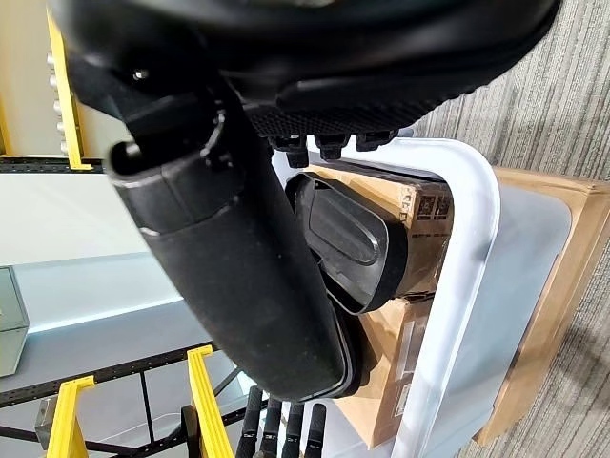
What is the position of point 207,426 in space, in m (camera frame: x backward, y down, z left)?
(-0.818, 0.546, 0.269)

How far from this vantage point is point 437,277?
0.383 meters

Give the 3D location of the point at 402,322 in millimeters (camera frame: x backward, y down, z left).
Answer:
(-398, 120, -141)

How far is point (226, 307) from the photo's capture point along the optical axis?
0.064m

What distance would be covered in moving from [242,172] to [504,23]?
5.1 cm

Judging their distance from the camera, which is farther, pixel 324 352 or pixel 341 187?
pixel 341 187

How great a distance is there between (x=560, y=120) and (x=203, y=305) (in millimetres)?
697

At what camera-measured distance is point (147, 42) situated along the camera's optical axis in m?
0.045

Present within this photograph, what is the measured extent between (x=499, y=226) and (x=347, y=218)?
0.178 meters

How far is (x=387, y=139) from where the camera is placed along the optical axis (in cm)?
10.8

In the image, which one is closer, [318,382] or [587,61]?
[318,382]

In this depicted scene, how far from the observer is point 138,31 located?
0.044 m

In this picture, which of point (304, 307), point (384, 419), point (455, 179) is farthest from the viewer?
point (384, 419)

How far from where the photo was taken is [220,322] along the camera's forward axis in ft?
0.218

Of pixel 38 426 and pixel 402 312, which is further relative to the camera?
pixel 38 426

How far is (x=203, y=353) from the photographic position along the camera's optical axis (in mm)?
1068

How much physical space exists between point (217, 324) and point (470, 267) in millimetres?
237

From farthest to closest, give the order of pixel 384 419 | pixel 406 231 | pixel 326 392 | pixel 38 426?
pixel 38 426
pixel 384 419
pixel 406 231
pixel 326 392

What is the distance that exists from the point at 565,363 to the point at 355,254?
1.602 ft

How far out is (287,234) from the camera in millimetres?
64

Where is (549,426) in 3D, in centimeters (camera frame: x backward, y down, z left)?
(-54.8, 37.3, -48.7)

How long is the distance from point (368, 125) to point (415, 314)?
15.05 inches

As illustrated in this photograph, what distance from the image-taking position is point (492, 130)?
613mm
